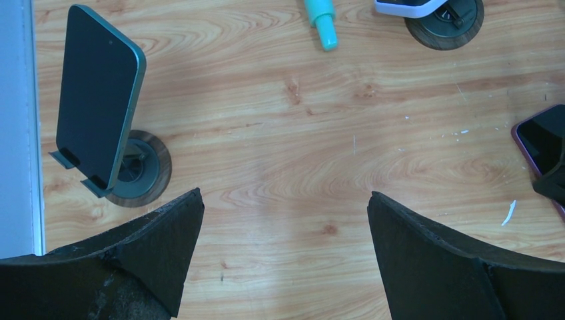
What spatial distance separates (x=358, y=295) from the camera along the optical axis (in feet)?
1.08

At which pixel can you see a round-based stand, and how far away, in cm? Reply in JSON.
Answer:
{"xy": [143, 175], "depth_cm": 33.8}

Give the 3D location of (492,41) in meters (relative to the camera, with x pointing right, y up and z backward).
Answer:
(0.250, 0.149, -0.348)

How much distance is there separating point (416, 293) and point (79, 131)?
28.1 cm

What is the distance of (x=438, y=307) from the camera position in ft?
0.27

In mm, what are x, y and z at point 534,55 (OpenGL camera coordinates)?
(298, 131, -345)

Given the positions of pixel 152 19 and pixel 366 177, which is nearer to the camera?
pixel 366 177

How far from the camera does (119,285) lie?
74mm

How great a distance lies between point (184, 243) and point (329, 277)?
24.9cm

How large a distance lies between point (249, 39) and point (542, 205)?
400 mm

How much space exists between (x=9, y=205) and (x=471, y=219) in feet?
1.84

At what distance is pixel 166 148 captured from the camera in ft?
1.15

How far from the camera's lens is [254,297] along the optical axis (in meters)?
0.33

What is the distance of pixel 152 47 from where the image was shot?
0.36 metres

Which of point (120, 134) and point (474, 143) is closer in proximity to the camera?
point (120, 134)

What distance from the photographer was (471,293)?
2.69 inches

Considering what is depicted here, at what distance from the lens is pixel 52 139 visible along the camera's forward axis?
14.03 inches
